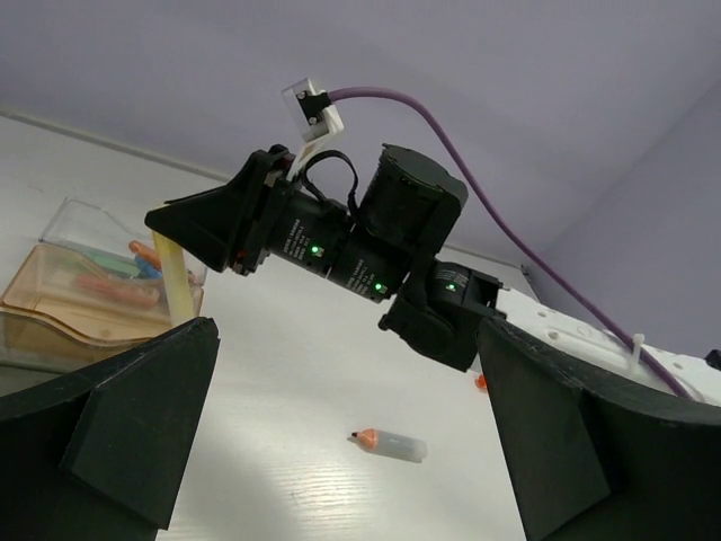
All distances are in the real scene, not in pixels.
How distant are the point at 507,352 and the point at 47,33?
0.728 metres

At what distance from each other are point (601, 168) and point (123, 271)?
3.093 ft

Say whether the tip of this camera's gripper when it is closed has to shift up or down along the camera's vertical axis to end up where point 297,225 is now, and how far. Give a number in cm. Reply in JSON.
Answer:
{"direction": "up", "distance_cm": 5.4}

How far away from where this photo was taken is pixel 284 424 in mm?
489

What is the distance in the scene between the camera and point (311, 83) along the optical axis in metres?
0.305

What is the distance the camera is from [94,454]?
0.275ft

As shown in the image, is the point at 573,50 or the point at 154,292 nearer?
the point at 154,292

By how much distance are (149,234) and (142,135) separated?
22.1cm

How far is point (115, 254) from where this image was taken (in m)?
0.512

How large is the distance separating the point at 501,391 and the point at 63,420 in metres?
0.107

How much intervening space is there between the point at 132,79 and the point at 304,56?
0.834 feet

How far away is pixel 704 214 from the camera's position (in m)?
0.817

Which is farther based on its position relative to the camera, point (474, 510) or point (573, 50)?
point (573, 50)

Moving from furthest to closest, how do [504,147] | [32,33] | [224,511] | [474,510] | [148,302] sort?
[504,147] > [32,33] > [474,510] > [148,302] > [224,511]

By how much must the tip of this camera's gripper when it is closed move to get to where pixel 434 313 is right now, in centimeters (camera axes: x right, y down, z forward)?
(5.9, 1.1, 18.1)

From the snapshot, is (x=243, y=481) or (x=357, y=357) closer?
(x=243, y=481)

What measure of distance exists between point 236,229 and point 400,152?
0.437 ft

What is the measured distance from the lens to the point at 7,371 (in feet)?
1.275

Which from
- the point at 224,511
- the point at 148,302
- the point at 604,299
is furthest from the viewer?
the point at 604,299

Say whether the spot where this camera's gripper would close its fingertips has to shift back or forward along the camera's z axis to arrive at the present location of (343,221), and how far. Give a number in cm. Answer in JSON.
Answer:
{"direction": "forward", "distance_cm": 18.5}

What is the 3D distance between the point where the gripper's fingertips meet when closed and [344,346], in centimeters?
47.2

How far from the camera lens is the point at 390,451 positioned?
20.77 inches

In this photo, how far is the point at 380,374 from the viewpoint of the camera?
610mm

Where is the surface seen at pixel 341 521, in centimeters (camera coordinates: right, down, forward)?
(-2.2, 24.8, 44.5)

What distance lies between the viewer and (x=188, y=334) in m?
0.128

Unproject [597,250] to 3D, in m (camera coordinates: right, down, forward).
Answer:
(0.530, -0.059, 0.992)

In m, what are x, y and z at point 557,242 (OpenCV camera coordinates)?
(0.480, -0.085, 1.091)
